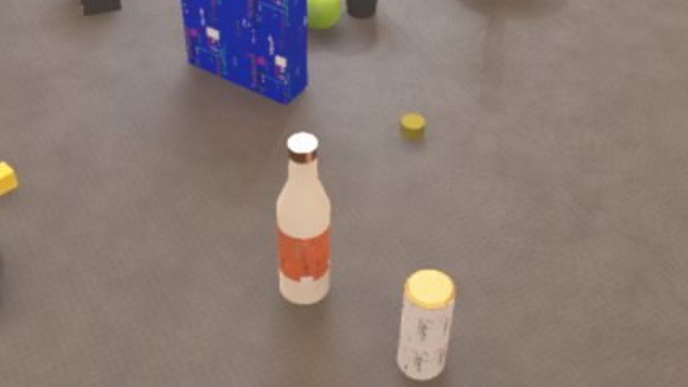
Q1. Distance from camera: which is greater, the surface at x=322, y=37 or the cube at pixel x=0, y=178? Answer in JSON.
A1. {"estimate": "surface at x=322, y=37"}

Q2. Which is nearer in depth, the surface at x=284, y=93 or the surface at x=418, y=363? Answer in JSON.
A2. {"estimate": "surface at x=418, y=363"}

Q3. How far back from the lens is the surface at x=212, y=26? (in metres) Answer in JSON.
A3. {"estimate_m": 1.37}

Q4. I'd like the distance from the camera to the surface at x=304, y=258. (in metres) Answer in JSON.
A4. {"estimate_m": 1.06}

Q5. Range to the surface at x=412, y=128? (in metres) Answer in JSON.
A5. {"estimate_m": 1.32}

Q6. Straight-line distance, the surface at x=436, y=261 to the cube at pixel x=0, y=178? (in metres) Answer in JSON.
A6. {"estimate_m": 0.58}

Q7. need distance the surface at x=322, y=37 to the surface at x=412, y=128
(in metres) Answer in JSON.
A7. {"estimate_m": 0.29}

Q8. The surface at x=436, y=261 is how far from the camera? (in metres) Answer in JSON.
A8. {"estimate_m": 1.17}

